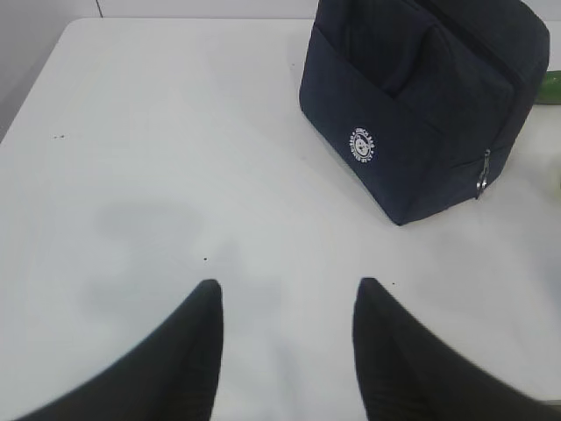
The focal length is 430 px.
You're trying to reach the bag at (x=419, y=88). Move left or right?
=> right
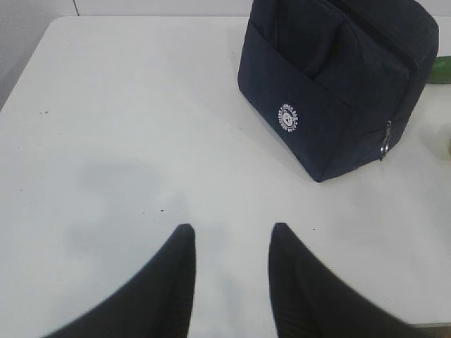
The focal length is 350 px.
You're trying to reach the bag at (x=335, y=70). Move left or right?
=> right
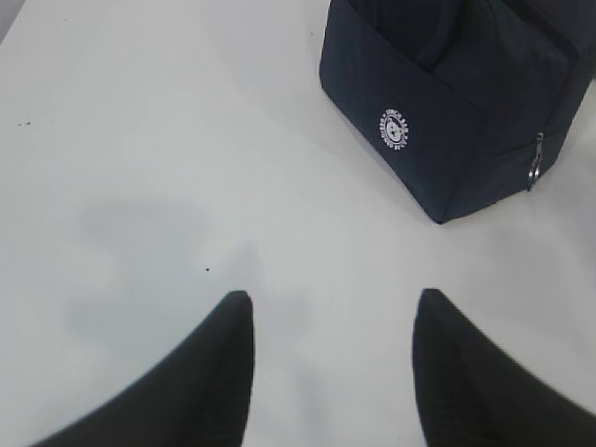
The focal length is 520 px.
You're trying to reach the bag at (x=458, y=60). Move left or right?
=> right
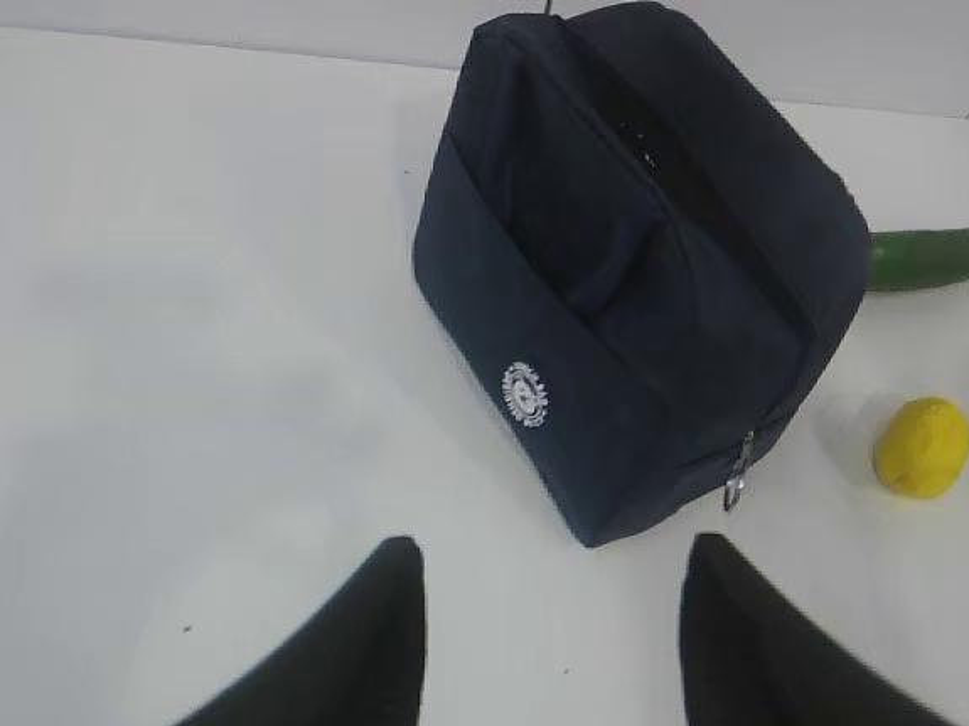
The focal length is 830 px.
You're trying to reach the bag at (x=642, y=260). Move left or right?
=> right
